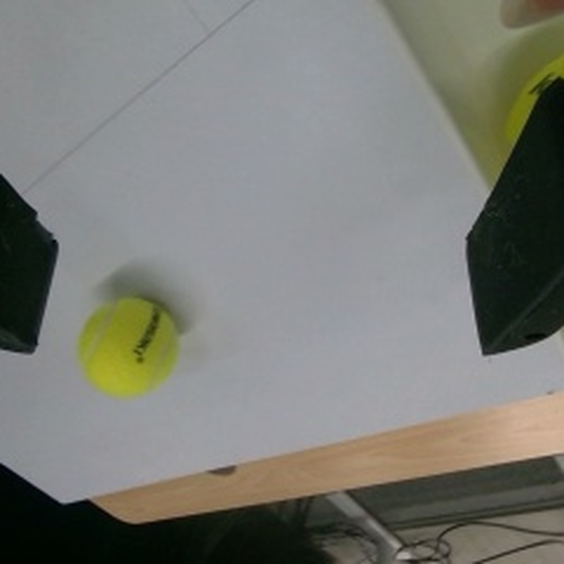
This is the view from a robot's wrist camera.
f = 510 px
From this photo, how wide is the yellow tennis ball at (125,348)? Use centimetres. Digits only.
6.2
